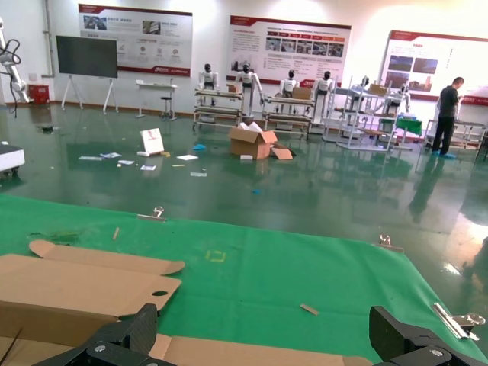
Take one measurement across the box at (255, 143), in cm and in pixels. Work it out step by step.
True size ≈ 57.3 cm
Edge pixels: (230, 141), (270, 145)
Size in the image = √((270 - 230)² + (145 - 141)²) = 40 px
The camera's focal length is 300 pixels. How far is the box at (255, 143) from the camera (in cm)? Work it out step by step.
Depth = focal length × true size / size in the image = 300 × 57.3 / 40 = 429.8 cm
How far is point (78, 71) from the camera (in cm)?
602.9
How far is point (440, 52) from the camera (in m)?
5.211
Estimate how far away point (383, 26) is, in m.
5.268
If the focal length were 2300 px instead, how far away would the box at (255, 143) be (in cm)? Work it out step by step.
Depth = focal length × true size / size in the image = 2300 × 57.3 / 40 = 3294.8 cm
